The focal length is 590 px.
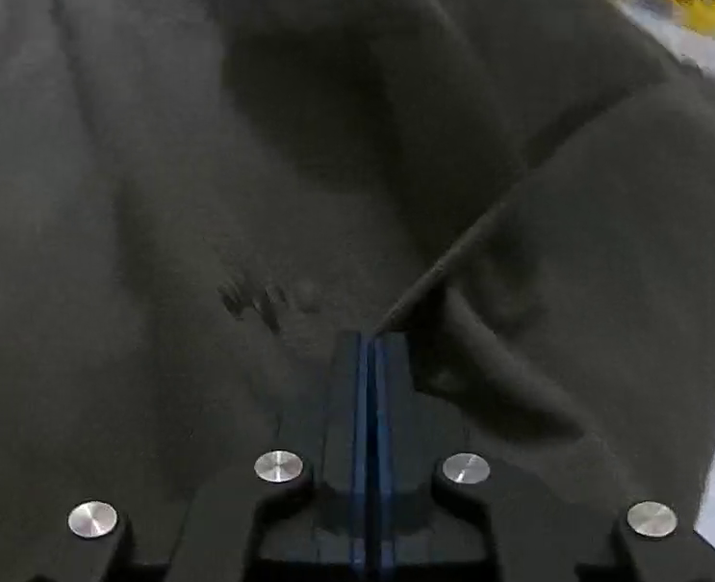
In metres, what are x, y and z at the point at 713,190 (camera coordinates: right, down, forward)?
(0.094, -0.023, 0.134)

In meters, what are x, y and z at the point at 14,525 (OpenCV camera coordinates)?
(-0.079, 0.057, 0.114)

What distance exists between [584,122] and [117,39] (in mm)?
152

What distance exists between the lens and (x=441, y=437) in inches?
3.59

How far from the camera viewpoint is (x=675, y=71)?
0.149 metres

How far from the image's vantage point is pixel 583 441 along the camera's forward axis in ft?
0.370

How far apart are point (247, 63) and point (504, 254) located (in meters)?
0.100

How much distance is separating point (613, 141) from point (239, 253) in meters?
0.100

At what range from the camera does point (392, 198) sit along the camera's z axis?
15.2 centimetres

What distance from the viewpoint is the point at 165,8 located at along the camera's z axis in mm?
181

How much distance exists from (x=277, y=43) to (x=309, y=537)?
5.77 inches

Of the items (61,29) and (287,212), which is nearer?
(287,212)

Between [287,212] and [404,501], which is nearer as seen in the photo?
[404,501]

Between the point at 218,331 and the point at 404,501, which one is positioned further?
the point at 218,331

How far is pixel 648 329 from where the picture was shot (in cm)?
12.5

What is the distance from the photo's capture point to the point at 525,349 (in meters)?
0.126

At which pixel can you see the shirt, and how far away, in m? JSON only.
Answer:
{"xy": [86, 238], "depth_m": 0.147}

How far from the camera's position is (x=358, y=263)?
14.5 cm
